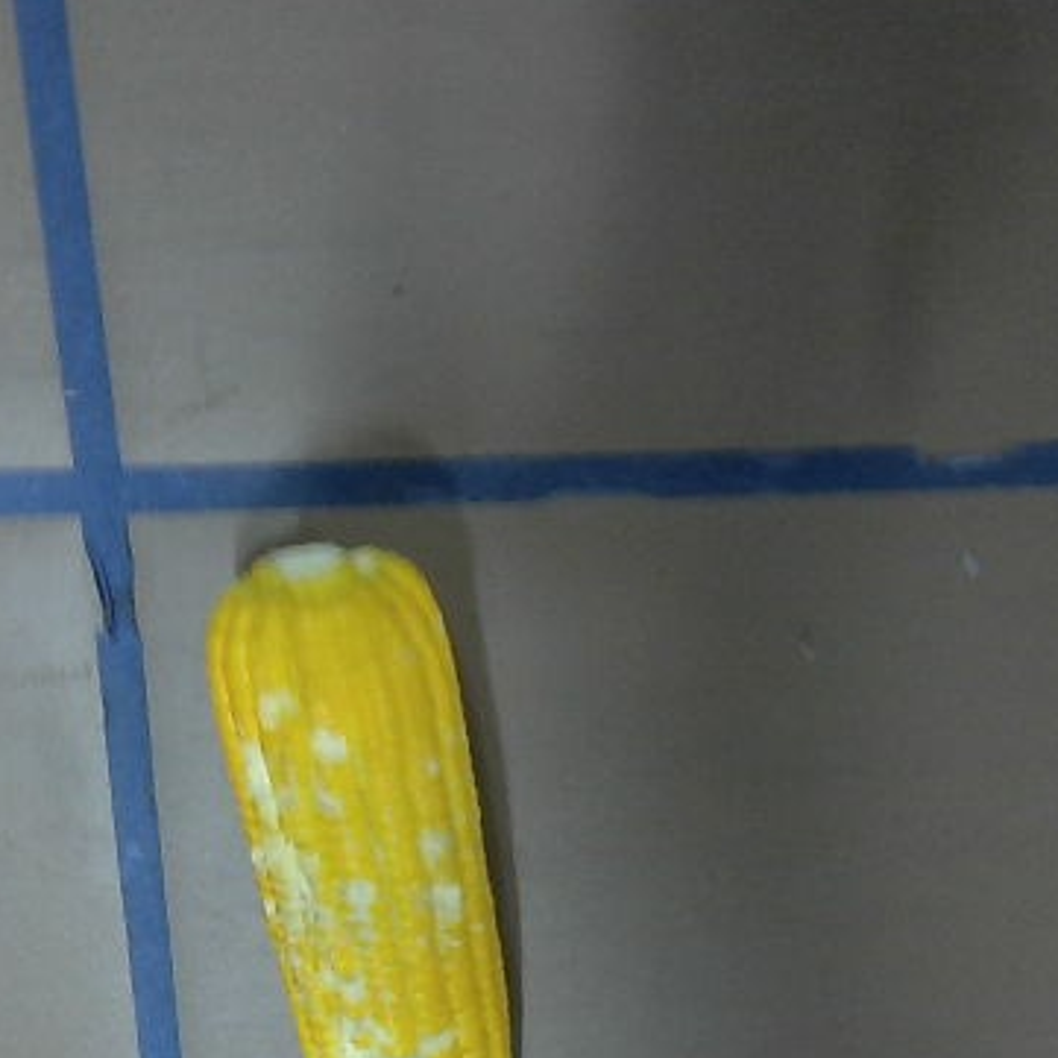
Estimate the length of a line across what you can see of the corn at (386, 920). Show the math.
Actual size ≈ 4.9 cm
Edges: (273, 943), (489, 900)
Size in pixels = √((489 − 273)² + (943 − 900)²) = 220 px
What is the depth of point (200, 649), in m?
0.310
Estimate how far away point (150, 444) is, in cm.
29.3
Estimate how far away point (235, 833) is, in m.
0.326
